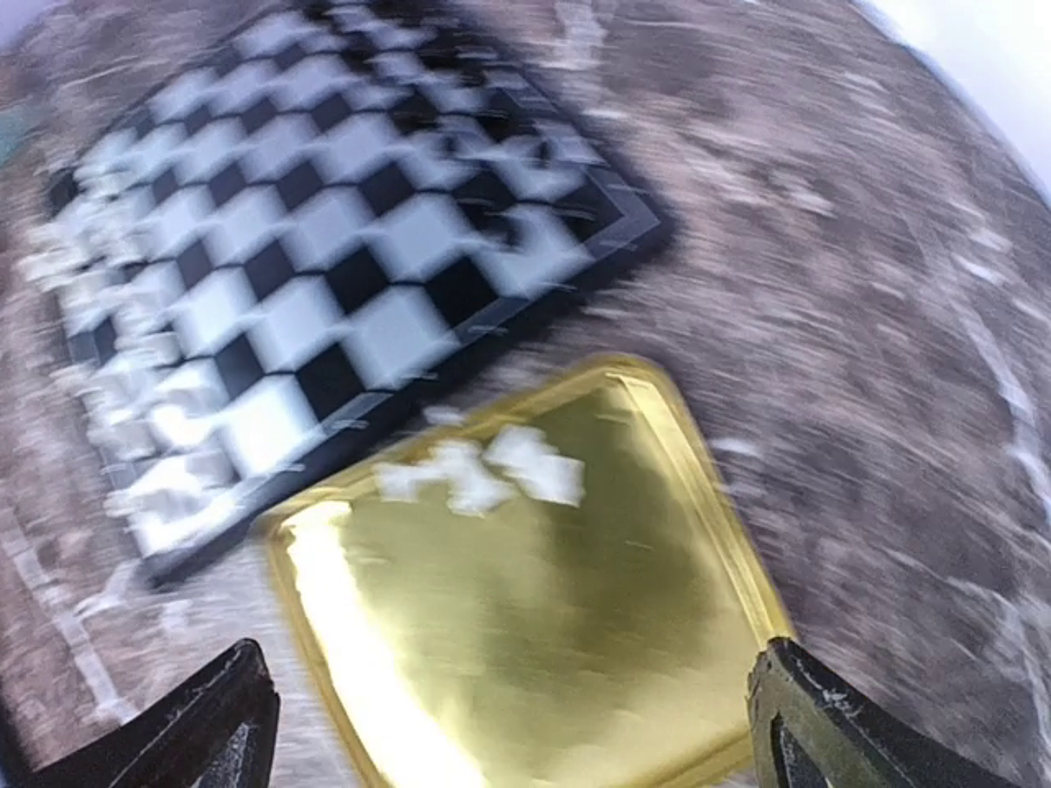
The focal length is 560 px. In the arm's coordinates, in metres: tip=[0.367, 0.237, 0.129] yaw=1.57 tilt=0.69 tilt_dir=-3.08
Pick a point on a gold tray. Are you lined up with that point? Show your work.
Gold tray: at (531, 644)
Going straight down, the gripper lands at: (528, 603)
Offset right in the picture ~ 0.001 m
Offset up in the picture ~ -0.016 m
Picture right, in the arm's axes = (cos(yaw), sin(yaw)) = (cos(1.57), sin(1.57)) = (0.001, 1.000)
Picture up, in the arm's axes = (-sin(yaw), cos(yaw)) = (-1.000, 0.001)
Move = offset right * picture right + offset up * picture up = 0.001 * (0.001, 1.000) + (-0.016) * (-1.000, 0.001) = (0.016, 0.001) m
Target = tip + move = (0.367, 0.237) + (0.016, 0.001) = (0.383, 0.238) m
Length of the move = sqrt(0.016**2 + 0.001**2) = 0.016 m
Lined up (within 0.02 m)? 0.016 < 0.02, so yes
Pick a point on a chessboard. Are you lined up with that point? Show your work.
Chessboard: at (325, 222)
Going straight down, the gripper lands at: (528, 603)
Offset right in the picture ~ -0.087 m
Offset up in the picture ~ 0.158 m
Picture right, in the arm's axes = (cos(yaw), sin(yaw)) = (cos(1.57), sin(1.57)) = (0.001, 1.000)
Picture up, in the arm's axes = (-sin(yaw), cos(yaw)) = (-1.000, 0.001)
Move = offset right * picture right + offset up * picture up = -0.087 * (0.001, 1.000) + 0.158 * (-1.000, 0.001) = (-0.158, -0.087) m
Target = tip + move = (0.367, 0.237) + (-0.158, -0.087) = (0.209, 0.150) m
Length of the move = sqrt((-0.158)**2 + (-0.087)**2) = 0.180 m
Lined up (within 0.02 m)? 0.180 >= 0.02, so no
